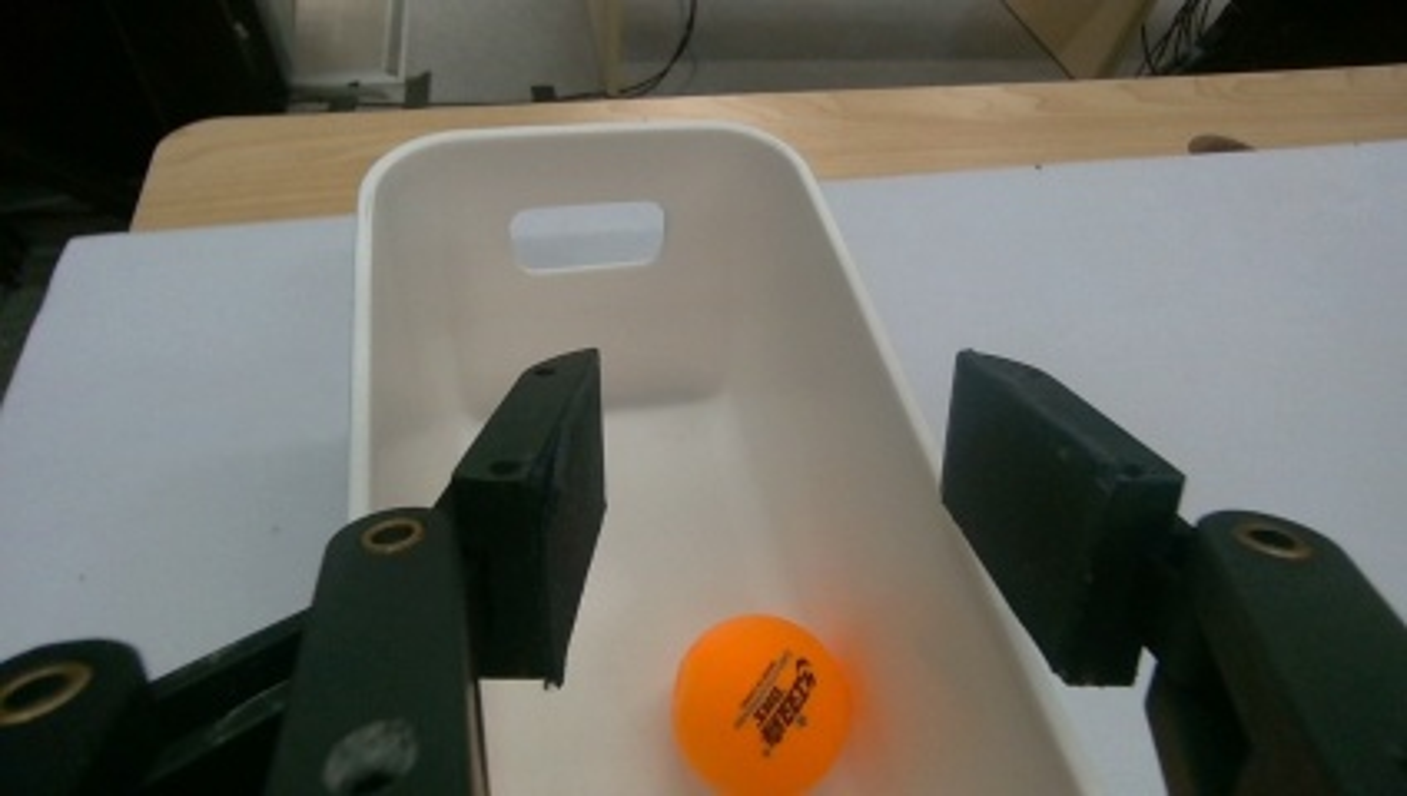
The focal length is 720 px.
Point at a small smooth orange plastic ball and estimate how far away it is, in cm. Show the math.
Location: (758, 684)
Endpoints: (675, 704), (847, 704)
Size in pixels = 847 - 675 = 172 px
Physical size ≈ 4.0 cm
Depth = focal length · physical size / size in pixels = 720 · 4.0 / 172 = 16.7 cm
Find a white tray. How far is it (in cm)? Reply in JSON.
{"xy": [778, 519], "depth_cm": 21.2}
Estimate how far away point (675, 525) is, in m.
0.217
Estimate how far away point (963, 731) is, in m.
0.123
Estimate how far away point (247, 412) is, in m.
0.229
